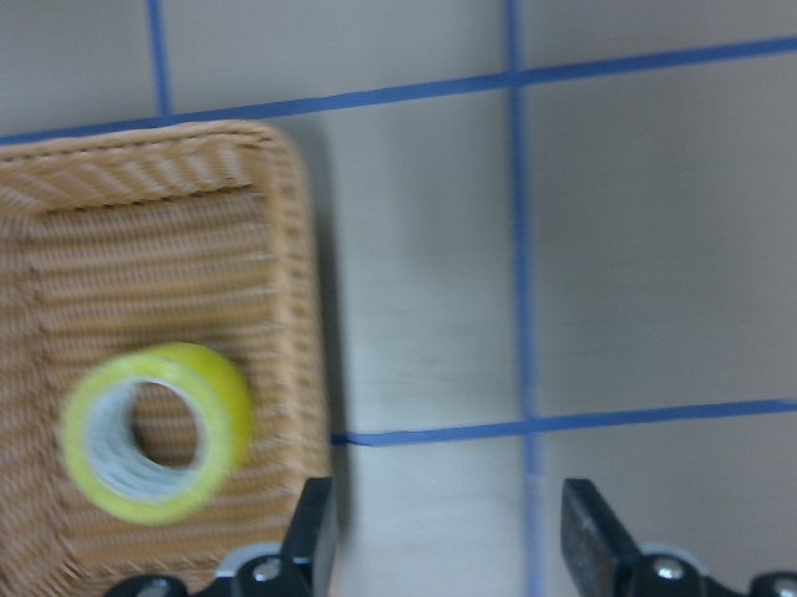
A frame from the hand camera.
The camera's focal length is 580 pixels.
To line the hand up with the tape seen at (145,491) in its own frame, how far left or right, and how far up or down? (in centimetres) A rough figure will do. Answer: left: 18 cm, down: 9 cm
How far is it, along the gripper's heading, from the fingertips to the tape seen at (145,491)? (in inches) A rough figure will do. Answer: around 8 in
